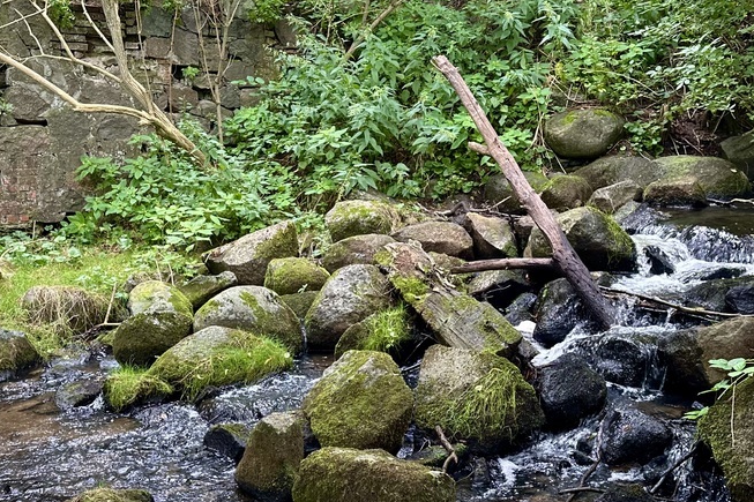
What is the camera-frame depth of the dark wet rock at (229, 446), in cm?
462.9
